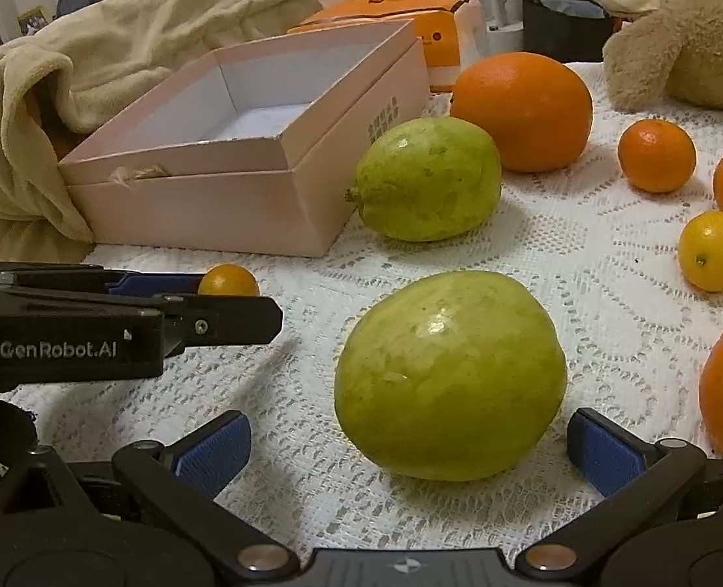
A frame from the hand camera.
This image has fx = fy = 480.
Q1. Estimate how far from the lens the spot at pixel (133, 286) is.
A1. 192 mm

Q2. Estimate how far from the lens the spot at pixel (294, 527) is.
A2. 139 mm

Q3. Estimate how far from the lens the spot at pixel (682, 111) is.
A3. 268 mm

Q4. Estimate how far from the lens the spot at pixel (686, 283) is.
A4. 169 mm

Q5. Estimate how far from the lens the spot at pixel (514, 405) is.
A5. 100 mm

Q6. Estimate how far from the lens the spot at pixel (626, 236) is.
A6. 197 mm

